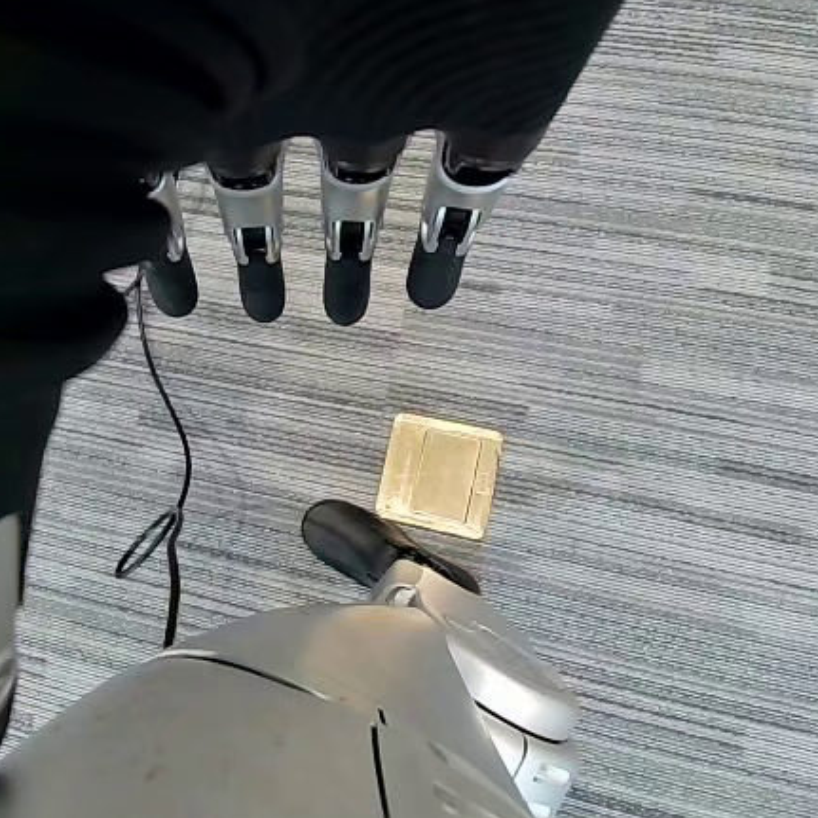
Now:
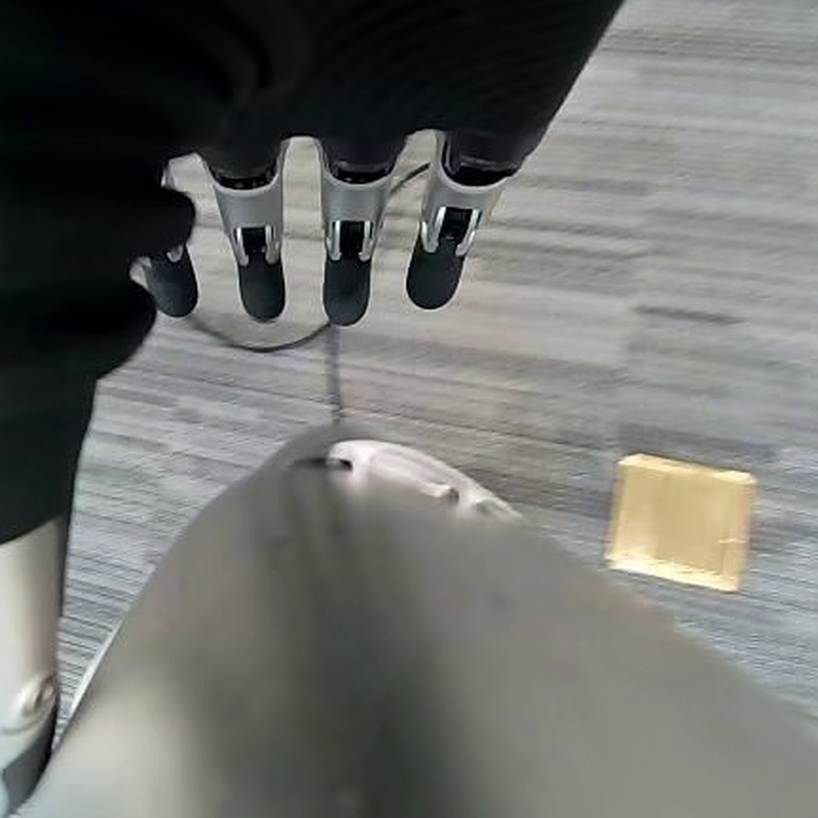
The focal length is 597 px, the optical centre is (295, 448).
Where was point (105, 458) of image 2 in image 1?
out of view
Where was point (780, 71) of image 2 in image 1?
hidden
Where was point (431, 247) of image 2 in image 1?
on the gripper
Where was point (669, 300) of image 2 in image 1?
hidden
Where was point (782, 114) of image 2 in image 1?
hidden
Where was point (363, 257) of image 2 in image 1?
on the gripper
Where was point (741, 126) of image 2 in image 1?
hidden
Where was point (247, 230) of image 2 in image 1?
on the gripper
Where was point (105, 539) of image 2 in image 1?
out of view
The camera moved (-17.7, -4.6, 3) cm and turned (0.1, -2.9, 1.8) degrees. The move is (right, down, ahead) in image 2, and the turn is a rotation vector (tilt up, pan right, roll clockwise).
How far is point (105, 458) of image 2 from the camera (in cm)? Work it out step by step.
Match in image 1: out of view, so can't triangulate
Depth by eye ~ 64.5 cm
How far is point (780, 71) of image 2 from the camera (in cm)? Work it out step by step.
Match in image 1: hidden, so can't triangulate
Depth by eye ~ 55.1 cm
